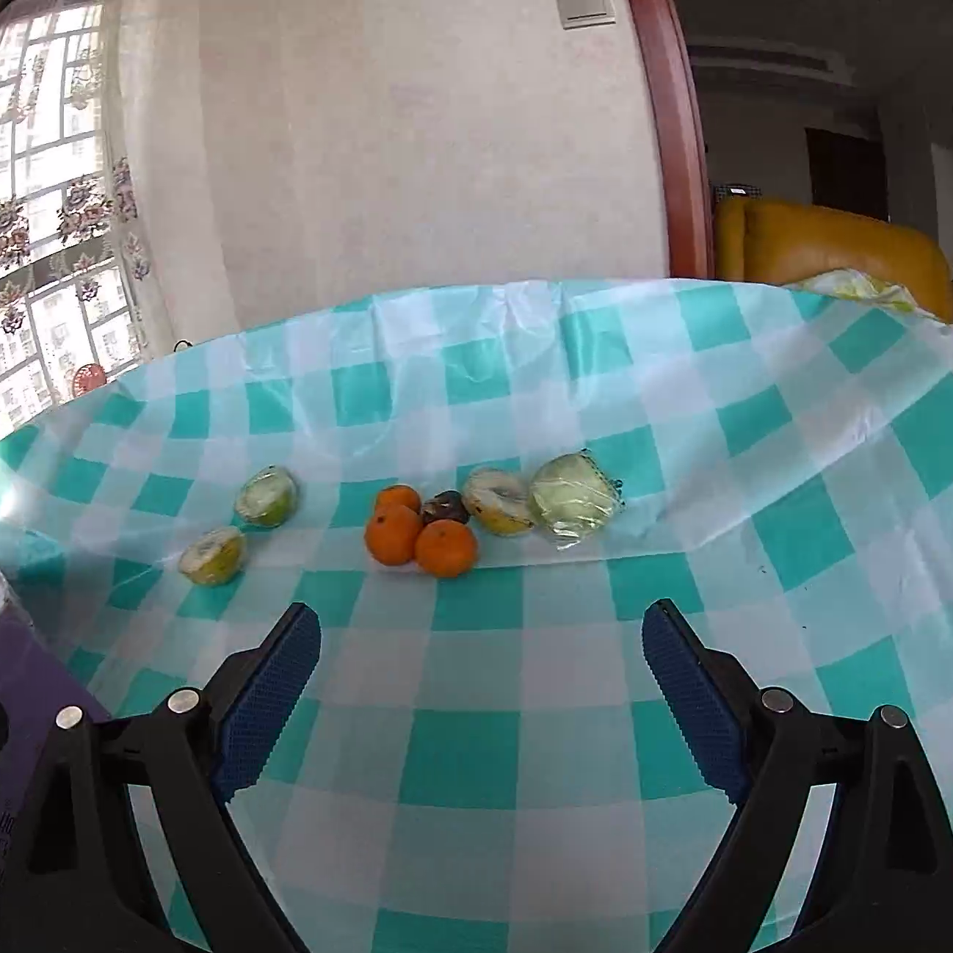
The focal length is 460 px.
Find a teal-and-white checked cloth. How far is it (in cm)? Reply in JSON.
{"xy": [846, 482], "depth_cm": 20.7}
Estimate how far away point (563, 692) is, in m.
0.221
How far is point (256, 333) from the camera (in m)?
0.414
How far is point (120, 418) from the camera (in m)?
0.409
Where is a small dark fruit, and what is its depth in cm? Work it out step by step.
Location: (446, 505)
Opposite edges: (420, 508), (464, 507)
Apparent size = √((464 - 420)² + (508 - 507)²) = 44 px
Physical size ≈ 3.4 cm
Depth = focal length × physical size / apparent size = 460 × 3.4 / 44 = 35.5 cm
